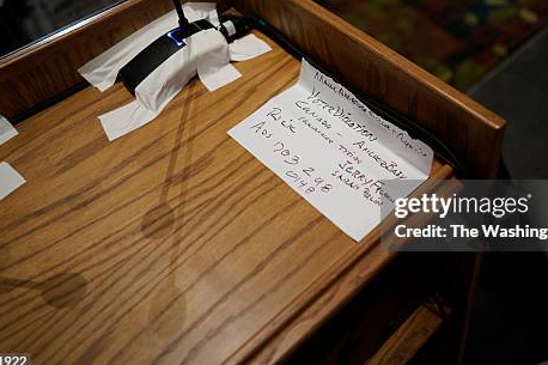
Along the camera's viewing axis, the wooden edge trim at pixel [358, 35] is 70.1 centimeters out.
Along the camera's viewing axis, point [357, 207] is 66.0 centimeters out.
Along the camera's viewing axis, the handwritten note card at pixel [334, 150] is 72.1 centimeters out.
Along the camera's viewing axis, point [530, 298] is 107.6 centimeters out.
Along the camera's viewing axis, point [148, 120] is 78.4 centimeters out.
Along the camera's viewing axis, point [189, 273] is 62.9 centimeters out.
